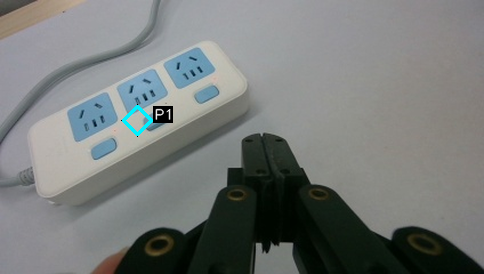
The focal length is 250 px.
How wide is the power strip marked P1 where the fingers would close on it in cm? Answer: I'd put it at 7.4 cm.
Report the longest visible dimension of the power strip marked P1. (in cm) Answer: It comes to about 16.7 cm.
